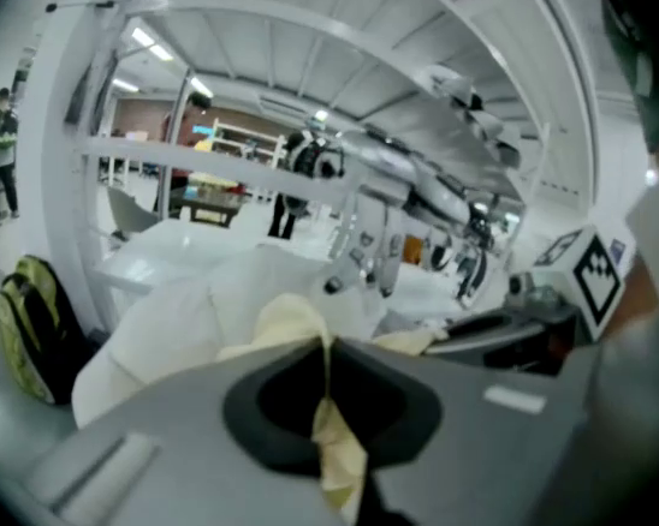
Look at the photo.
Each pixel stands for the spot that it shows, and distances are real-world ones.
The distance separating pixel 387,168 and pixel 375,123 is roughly 0.613 m.
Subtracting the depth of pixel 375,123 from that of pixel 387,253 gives -0.340 m.
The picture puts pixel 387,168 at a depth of 0.461 m.
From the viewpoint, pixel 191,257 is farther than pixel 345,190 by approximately 0.158 m.
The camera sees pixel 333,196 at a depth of 0.440 m.
